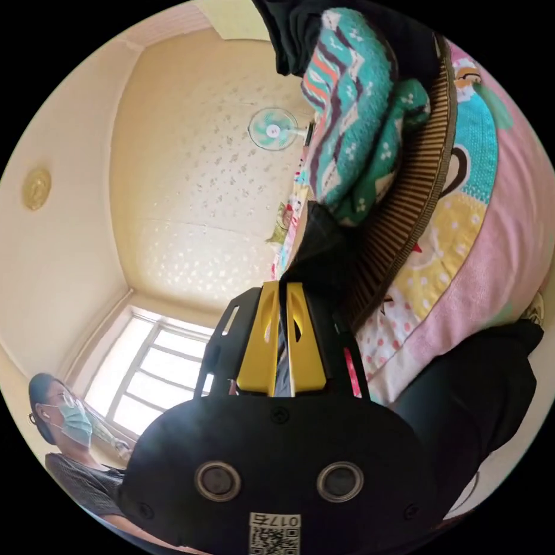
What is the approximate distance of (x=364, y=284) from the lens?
12.13 inches

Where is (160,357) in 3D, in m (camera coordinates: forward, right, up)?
(2.163, -1.945, -1.283)

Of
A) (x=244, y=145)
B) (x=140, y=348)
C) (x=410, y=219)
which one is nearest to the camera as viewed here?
(x=410, y=219)

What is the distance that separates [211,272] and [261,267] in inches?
30.72

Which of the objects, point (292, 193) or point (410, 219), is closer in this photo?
point (410, 219)

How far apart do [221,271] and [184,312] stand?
1132 millimetres

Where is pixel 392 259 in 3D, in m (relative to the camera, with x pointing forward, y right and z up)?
(0.239, 0.192, 0.032)

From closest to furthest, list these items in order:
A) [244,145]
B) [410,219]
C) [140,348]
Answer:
[410,219] → [244,145] → [140,348]

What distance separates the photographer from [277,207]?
1.925m

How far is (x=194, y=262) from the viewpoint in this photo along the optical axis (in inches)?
92.97

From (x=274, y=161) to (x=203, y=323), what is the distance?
265.9 centimetres

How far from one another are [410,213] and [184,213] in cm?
237.8

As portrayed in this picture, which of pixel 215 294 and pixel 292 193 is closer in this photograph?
pixel 292 193

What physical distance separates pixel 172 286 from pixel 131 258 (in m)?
0.954

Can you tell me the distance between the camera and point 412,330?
0.177 meters

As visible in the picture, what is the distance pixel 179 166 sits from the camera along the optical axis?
1584 mm

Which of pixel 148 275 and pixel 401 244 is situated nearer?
pixel 401 244

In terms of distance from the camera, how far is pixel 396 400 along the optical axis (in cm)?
19.6

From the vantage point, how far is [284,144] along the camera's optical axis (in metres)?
1.311

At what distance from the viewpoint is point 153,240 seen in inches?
84.11

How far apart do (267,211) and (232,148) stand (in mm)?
863

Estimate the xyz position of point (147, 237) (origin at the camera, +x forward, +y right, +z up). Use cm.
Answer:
(209.6, -199.9, 64.6)

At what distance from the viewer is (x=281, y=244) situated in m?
1.820
